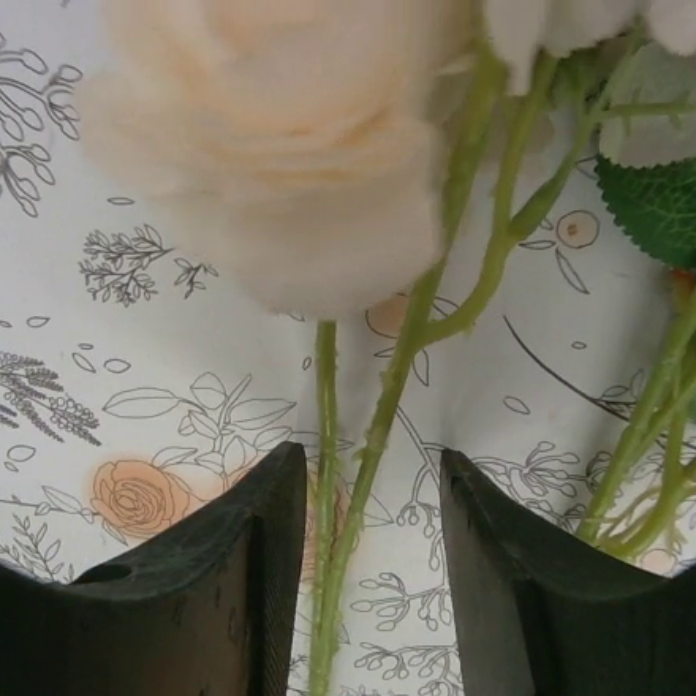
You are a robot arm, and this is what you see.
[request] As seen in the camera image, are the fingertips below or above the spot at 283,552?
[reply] Above.
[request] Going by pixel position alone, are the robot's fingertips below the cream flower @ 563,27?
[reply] Yes.
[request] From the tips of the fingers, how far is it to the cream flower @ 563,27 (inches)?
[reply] Approximately 3.8 in.
